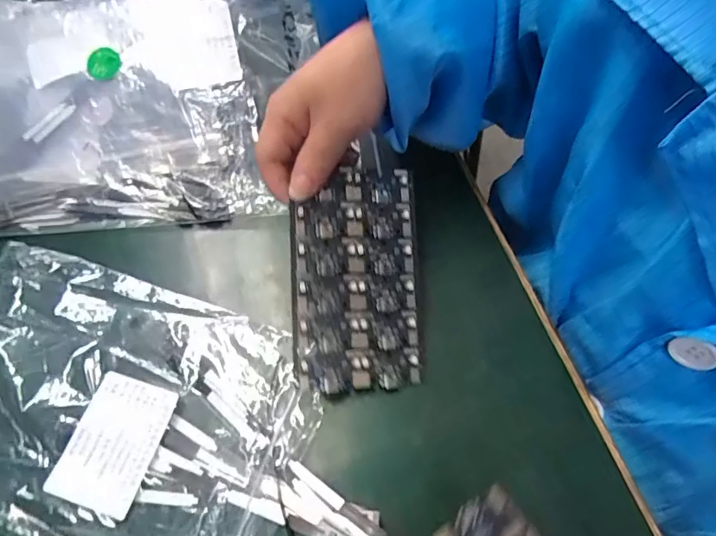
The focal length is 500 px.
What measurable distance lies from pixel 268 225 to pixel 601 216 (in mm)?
223

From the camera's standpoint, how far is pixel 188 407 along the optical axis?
0.296 meters

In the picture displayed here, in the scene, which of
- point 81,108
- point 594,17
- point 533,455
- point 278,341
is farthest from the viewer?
point 81,108

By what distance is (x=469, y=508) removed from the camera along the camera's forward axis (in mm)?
228

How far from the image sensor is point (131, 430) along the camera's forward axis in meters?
0.288

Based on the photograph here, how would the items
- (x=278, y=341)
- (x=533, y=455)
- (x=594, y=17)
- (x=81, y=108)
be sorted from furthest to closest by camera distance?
(x=81, y=108) → (x=278, y=341) → (x=533, y=455) → (x=594, y=17)

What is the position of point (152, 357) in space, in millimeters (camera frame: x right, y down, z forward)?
(-127, 55, 308)

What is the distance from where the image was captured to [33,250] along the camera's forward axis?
330 millimetres

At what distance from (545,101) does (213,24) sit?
0.802 feet

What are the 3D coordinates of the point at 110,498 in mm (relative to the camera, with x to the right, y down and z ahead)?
(-136, 126, 272)

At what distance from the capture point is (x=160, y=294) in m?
0.327

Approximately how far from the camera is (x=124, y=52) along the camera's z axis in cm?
35.8

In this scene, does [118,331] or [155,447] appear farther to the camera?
[118,331]

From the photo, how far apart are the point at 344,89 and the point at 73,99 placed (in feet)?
0.699

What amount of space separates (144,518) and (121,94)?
279mm

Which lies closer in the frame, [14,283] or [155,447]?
[155,447]

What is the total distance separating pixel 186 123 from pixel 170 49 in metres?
0.054

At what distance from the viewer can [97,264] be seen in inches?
13.20

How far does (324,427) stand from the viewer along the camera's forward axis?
29.1 centimetres

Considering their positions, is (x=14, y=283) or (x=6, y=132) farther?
(x=6, y=132)

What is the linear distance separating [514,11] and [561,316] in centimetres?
18.0

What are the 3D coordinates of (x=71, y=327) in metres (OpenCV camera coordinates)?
(-0.180, 0.037, 0.313)

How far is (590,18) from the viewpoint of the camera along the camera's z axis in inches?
8.21
